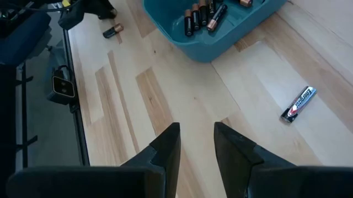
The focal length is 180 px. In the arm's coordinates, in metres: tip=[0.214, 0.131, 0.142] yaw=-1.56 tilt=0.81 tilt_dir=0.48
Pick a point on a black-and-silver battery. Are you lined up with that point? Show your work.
Black-and-silver battery: pixel (298, 103)
Spot straight below the gripper: (235, 149)
Gap right in the image ≈ 0.080 m
Gap up in the image ≈ 0.049 m
Image right, in the arm's axes = (cos(yaw), sin(yaw)) = (cos(-1.56), sin(-1.56)) = (0.011, -1.000)
Image up, in the arm's axes = (-sin(yaw), cos(yaw)) = (1.000, 0.011)
Move = gap right × image right + gap up × image up = 0.080 × (0.011, -1.000) + 0.049 × (1.000, 0.011) = (0.050, -0.079) m
Goal = tip + move = (0.214, 0.131) + (0.050, -0.079) = (0.264, 0.052) m
Distance to move = √(0.050² + (-0.079)²) = 0.093 m
Lined up (within 0.02 m)? 0.093 ≥ 0.02, so no
